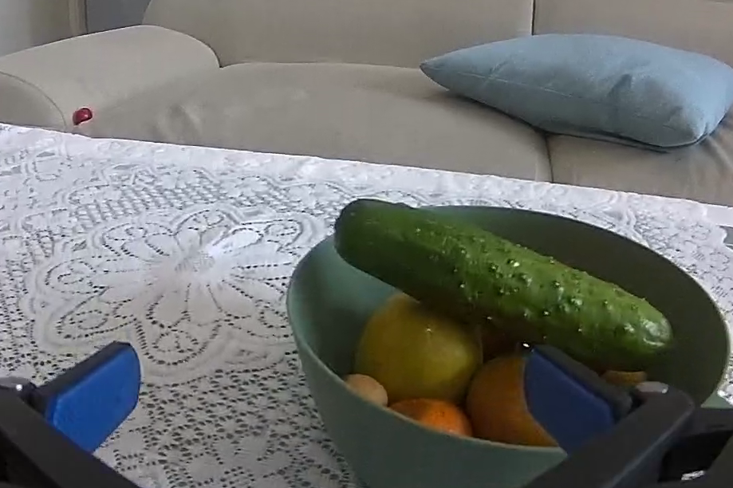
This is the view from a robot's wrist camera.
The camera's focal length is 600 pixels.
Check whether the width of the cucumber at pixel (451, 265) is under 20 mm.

No.

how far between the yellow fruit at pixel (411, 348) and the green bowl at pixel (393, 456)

My estimate is 0.075 m.

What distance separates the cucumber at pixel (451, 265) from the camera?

It's 0.237 m away.

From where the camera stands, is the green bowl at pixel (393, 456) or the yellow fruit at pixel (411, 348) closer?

Looks like the green bowl.

